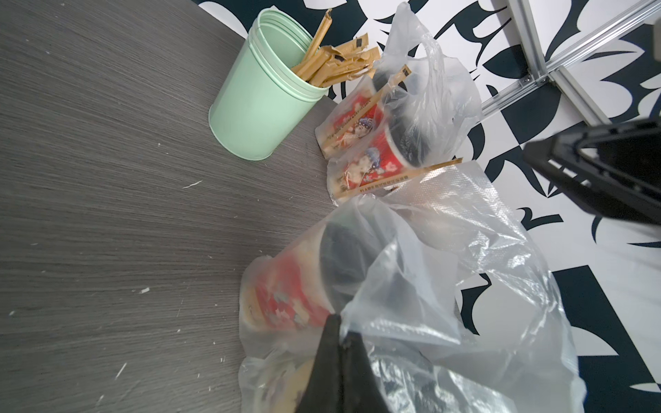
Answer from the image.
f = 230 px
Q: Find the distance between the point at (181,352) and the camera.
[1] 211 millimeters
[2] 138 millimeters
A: [1]
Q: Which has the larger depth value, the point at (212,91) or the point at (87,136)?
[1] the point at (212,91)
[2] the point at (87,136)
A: [1]
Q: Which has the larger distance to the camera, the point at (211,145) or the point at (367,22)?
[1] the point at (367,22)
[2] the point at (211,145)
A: [1]
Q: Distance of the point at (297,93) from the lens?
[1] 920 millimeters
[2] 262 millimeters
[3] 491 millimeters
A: [2]
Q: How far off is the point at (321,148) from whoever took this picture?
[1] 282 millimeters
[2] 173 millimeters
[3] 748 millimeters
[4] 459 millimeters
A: [4]
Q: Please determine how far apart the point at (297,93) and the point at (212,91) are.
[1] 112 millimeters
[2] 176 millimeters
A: [2]
